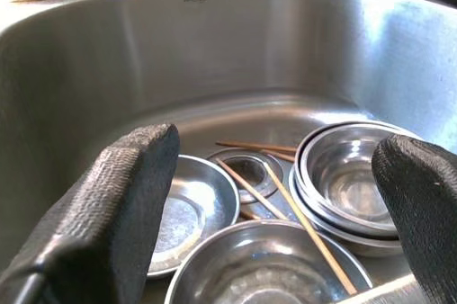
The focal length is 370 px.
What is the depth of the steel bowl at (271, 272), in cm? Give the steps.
Real size ≈ 12.5 cm
Edge pixels: (177, 272), (332, 272)
Size in the image = 332 - 177 = 155 px
Distance from the camera = focal length × real size / size in the image = 370 × 12.5 / 155 = 29.8 cm
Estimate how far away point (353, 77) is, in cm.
51.0
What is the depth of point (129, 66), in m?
0.463
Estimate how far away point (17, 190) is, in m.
0.256
